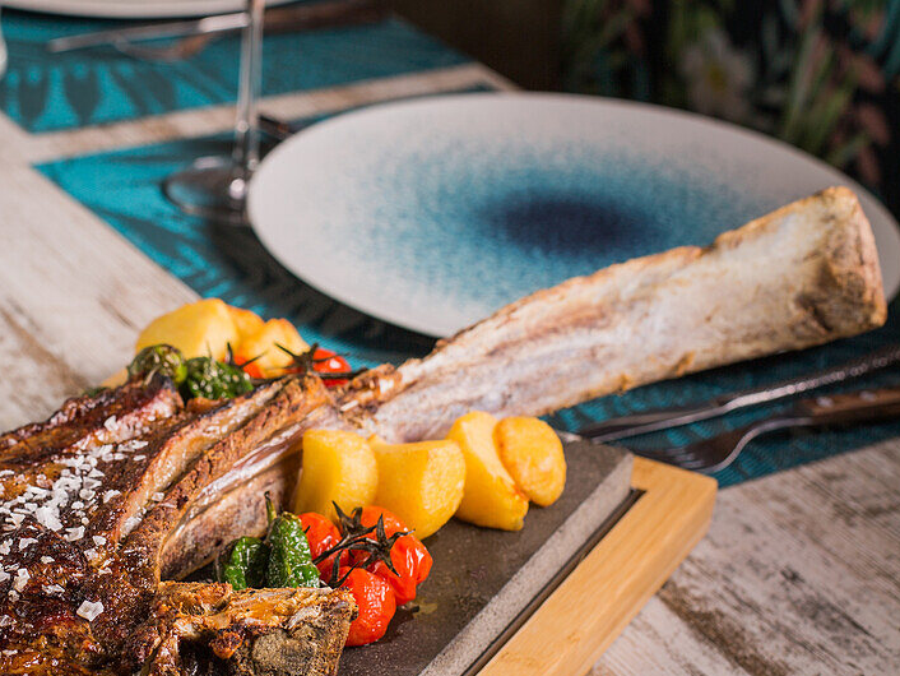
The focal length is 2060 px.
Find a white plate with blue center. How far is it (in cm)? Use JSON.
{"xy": [518, 195], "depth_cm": 94.1}
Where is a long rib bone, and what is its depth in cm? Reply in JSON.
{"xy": [597, 345], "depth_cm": 74.7}
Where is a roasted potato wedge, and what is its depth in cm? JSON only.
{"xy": [486, 476], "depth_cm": 68.7}
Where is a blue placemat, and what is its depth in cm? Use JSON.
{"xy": [194, 78], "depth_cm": 109.2}
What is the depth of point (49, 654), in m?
0.59
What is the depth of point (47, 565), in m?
0.61
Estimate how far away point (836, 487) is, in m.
0.78
